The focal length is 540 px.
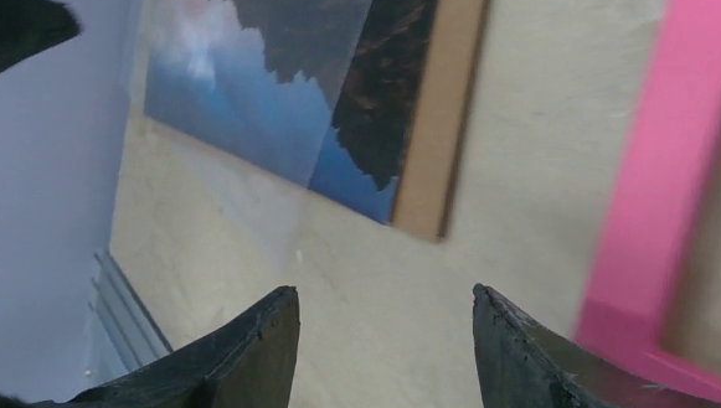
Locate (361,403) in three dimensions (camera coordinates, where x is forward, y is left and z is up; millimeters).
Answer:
(252, -1, -94)

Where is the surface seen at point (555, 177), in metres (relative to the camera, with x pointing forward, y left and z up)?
(0.177, -0.065, 0.009)

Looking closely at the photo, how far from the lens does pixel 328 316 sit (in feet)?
0.89

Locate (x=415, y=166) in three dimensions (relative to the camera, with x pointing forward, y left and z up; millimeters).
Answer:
(225, -23, 16)

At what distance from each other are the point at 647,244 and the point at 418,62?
0.382 feet

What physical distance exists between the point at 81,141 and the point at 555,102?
1.489 ft

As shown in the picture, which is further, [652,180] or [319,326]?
[319,326]

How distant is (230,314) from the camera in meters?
0.35

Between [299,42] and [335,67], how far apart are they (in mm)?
34

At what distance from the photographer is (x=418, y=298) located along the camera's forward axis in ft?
0.74

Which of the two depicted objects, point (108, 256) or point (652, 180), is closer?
point (652, 180)

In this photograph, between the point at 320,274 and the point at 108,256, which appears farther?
the point at 108,256

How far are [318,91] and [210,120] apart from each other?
0.12 metres

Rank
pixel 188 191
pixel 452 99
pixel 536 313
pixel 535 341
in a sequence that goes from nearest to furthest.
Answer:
1. pixel 535 341
2. pixel 536 313
3. pixel 452 99
4. pixel 188 191

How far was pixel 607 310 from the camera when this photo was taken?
0.518ft

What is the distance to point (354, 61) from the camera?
0.25m

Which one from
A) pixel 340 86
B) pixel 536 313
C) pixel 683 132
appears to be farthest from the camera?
pixel 340 86

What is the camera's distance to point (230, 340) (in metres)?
0.10

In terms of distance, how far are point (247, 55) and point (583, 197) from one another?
0.736 feet

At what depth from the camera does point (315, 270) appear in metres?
0.28

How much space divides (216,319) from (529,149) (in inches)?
9.94

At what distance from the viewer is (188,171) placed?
0.39 meters

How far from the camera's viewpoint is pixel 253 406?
0.10 m
